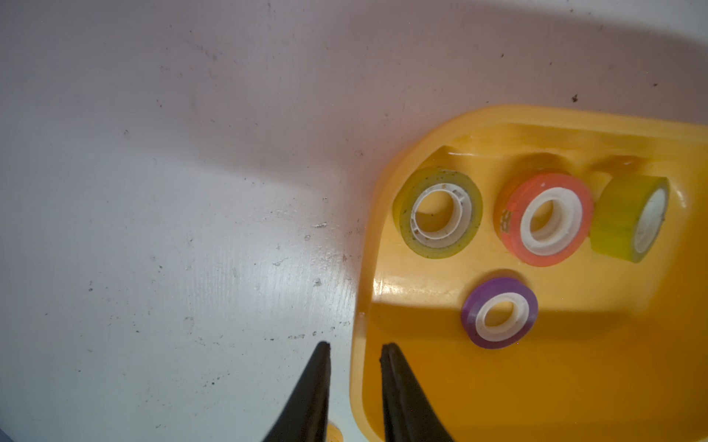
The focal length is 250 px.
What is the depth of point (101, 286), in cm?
15.6
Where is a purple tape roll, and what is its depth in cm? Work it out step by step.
Location: (497, 290)
Endpoints: (466, 332), (533, 292)
Span in the image = sqrt((533 - 466)^2 + (332 - 292)^2) = 78 px
Physical span: about 5.3 cm
Distance from the camera = focal length * physical span / span in the image = 250 * 5.3 / 78 = 17.0 cm
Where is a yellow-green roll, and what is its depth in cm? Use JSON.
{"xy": [632, 203], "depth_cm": 14.5}
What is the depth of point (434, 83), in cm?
13.9
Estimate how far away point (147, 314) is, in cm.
16.5
